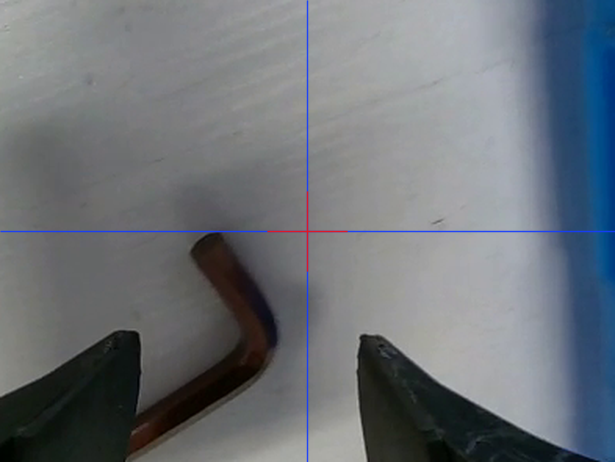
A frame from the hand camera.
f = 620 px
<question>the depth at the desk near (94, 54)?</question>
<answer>13.6 centimeters</answer>
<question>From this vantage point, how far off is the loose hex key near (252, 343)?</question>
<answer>17.5 centimeters</answer>
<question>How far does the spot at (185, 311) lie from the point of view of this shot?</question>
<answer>16.9 centimeters</answer>
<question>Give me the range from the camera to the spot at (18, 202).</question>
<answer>14.4 centimeters</answer>
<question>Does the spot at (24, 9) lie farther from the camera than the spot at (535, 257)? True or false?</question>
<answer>false</answer>
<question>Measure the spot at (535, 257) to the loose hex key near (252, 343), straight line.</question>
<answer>9.3 centimeters</answer>
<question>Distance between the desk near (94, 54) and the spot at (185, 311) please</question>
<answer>7.1 centimeters</answer>
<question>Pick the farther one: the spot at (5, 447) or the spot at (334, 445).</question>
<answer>the spot at (334, 445)</answer>
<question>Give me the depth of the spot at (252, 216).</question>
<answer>16.3 centimeters</answer>
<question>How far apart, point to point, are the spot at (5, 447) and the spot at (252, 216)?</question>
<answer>9.6 centimeters</answer>
